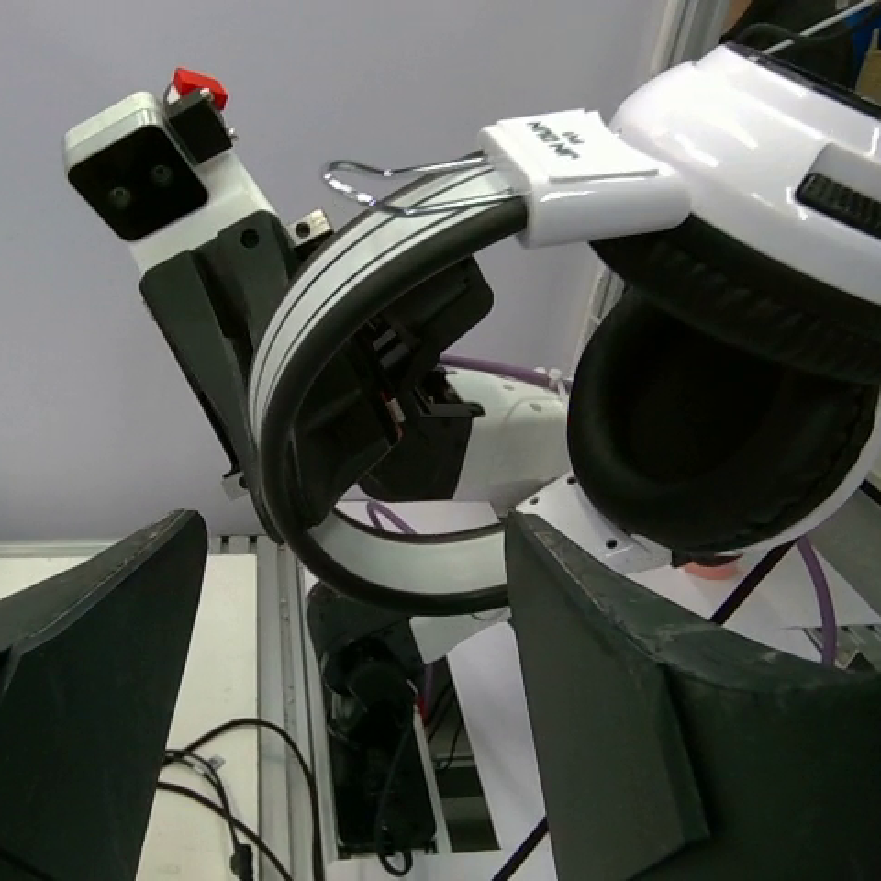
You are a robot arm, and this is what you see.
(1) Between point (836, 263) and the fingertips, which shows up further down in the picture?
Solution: The fingertips
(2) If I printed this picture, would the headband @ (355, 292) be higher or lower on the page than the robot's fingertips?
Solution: Higher
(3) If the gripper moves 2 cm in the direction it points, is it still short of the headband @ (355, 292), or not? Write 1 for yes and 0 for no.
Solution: 1
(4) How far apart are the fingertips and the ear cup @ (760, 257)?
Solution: Around 10.7 cm
